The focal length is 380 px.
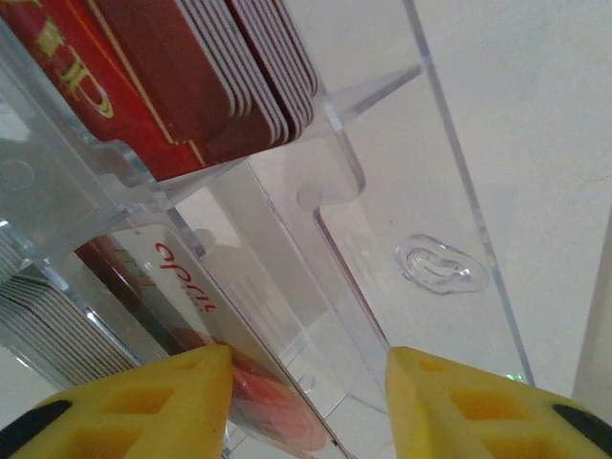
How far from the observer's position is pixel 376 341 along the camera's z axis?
20.7 cm

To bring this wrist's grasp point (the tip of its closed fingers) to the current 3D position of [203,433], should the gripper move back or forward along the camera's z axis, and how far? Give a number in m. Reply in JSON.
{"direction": "back", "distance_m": 0.022}

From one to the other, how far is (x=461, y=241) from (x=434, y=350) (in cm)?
7.1

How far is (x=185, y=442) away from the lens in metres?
0.062

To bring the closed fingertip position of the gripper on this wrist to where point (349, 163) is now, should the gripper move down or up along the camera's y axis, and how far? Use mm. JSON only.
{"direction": "up", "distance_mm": 65}

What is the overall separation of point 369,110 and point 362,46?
1.14 inches

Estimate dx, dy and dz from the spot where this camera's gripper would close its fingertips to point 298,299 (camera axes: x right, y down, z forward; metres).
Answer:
(-0.004, -0.001, 0.082)

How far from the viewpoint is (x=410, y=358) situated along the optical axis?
82mm

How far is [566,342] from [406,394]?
0.347 m

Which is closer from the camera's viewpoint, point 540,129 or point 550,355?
point 540,129

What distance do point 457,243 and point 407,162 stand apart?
68 mm

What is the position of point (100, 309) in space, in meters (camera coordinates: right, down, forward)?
(-0.048, 0.019, 0.089)

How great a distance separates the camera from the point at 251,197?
0.155 meters

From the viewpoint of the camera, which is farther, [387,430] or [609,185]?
[609,185]

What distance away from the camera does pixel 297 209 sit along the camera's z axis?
0.168 metres

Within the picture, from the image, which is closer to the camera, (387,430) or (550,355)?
(387,430)

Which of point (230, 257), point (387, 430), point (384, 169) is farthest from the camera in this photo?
point (387, 430)

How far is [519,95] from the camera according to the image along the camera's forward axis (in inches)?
9.70

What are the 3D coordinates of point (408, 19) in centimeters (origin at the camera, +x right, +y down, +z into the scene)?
(5.2, -10.5, 18.7)

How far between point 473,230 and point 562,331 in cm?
17.5

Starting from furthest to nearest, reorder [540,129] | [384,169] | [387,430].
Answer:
1. [540,129]
2. [387,430]
3. [384,169]

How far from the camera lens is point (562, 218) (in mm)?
301

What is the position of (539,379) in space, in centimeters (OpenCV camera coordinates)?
(20.2, 12.8, 31.9)

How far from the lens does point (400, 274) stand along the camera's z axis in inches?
8.23

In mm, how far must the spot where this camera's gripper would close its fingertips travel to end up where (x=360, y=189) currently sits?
109

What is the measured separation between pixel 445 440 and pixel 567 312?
346 millimetres

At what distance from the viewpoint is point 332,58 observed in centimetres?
16.6
